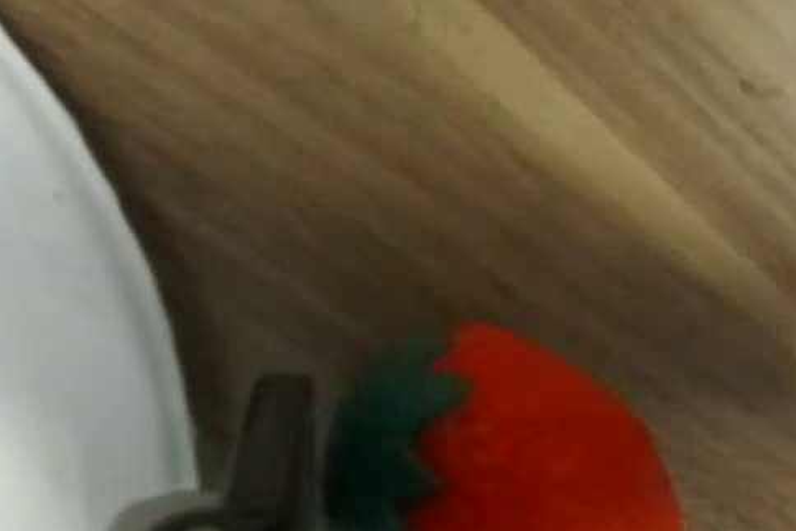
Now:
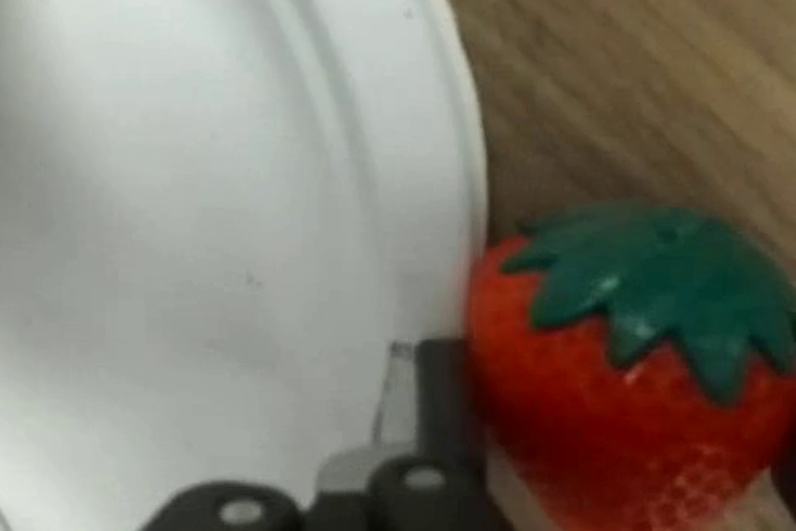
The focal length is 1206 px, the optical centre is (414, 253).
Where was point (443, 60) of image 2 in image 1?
[73, 221]
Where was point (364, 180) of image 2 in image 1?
[28, 337]
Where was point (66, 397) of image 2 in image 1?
out of view
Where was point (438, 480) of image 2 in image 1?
on the gripper
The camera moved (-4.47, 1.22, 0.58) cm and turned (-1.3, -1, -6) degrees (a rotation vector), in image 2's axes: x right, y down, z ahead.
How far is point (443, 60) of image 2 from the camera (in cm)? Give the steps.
Match in image 1: (73, 221)
Lens distortion: small
With the camera's turn undone = (73, 221) rotated by (1.3, 1, 6) degrees = (102, 160)
Disparity in x = 102 - 443 = -341 px
Pixels from centre = 102 - 414 = -312 px
Depth = (focal length * move right - pixels from centre * move ahead) / disparity = (1206 * (-4.47) - (-312) * 0.58) / (-341) = (-5390.82 - (-180.96)) / (-341) = -5209.86 / (-341) = 15.3 cm
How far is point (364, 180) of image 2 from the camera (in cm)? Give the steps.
Match in image 1: (28, 337)
Lens distortion: small
With the camera's turn undone = (28, 337) rotated by (1.3, 1, 6) degrees = (46, 270)
Disparity in x = 46 - 364 = -318 px
Pixels from centre = 46 - 414 = -368 px
Depth = (focal length * move right - pixels from centre * move ahead) / disparity = (1206 * (-4.47) - (-368) * 0.58) / (-318) = (-5390.82 - (-213.44)) / (-318) = -5177.38 / (-318) = 16.3 cm
